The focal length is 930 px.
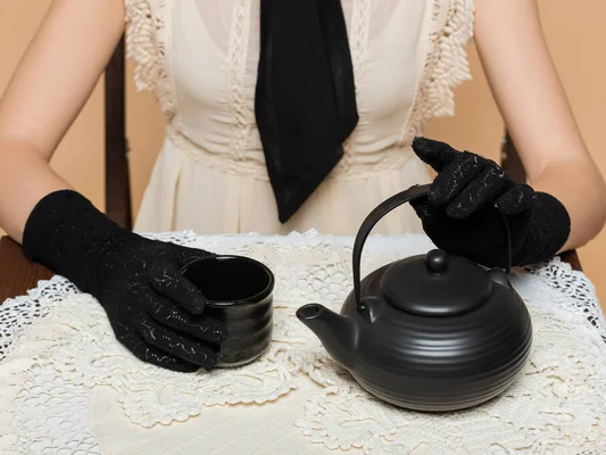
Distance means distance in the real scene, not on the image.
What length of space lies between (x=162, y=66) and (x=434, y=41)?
1.40 feet

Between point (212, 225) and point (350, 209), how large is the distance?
238 mm

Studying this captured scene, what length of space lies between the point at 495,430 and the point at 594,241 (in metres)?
1.81

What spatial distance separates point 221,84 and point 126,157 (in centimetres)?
33

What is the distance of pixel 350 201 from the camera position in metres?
1.53

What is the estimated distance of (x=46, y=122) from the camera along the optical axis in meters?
1.35

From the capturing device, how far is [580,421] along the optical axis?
81cm

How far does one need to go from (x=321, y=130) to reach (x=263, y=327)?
0.58 metres

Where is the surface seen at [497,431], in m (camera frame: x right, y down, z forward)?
(0.17, 0.18, 0.80)

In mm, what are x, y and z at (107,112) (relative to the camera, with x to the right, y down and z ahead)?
(-345, -204, 1648)

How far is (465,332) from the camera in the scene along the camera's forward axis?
31.1 inches

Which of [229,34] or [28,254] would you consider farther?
[229,34]

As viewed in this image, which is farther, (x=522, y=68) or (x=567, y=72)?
(x=567, y=72)

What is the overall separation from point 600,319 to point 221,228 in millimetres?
747

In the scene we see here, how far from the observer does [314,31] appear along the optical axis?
1.36 m

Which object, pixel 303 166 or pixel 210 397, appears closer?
pixel 210 397

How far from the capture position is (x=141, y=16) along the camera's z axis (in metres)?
1.41

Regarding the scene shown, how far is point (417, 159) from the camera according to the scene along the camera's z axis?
1.57m

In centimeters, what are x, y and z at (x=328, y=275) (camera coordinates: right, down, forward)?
(3, 6, 107)

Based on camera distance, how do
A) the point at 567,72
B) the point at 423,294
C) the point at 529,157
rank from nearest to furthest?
the point at 423,294 → the point at 529,157 → the point at 567,72

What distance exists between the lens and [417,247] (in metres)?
1.15

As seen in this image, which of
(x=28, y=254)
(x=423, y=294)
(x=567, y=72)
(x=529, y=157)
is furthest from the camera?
(x=567, y=72)

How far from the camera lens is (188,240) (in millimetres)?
1182
